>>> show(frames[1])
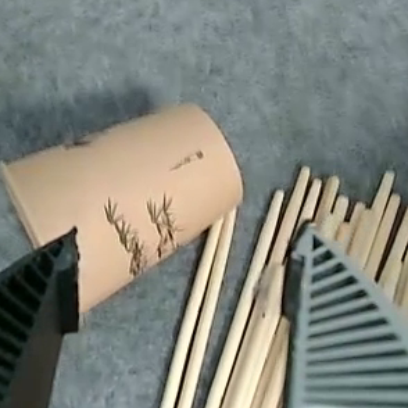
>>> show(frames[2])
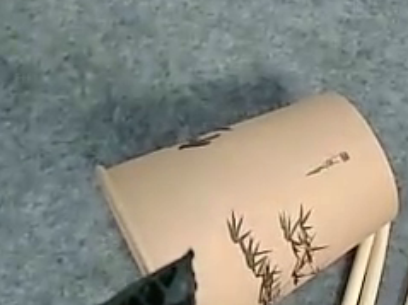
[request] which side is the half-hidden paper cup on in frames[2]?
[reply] right
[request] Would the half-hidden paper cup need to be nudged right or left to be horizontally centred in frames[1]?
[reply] right
